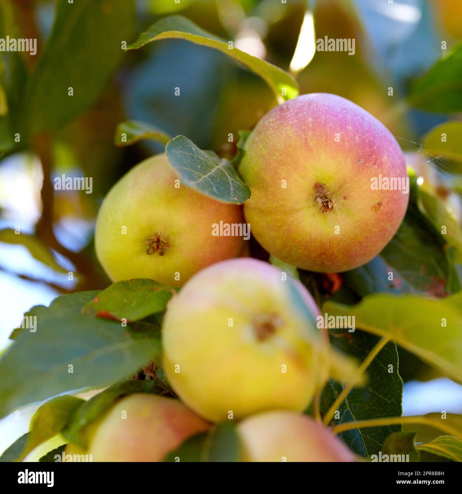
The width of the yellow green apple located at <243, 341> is 59 mm.
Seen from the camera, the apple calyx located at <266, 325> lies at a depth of 297 mm.
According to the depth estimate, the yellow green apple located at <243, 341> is 293 mm from the camera.
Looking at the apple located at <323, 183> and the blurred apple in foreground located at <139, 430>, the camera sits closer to the blurred apple in foreground.
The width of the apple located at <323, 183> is 74 mm.
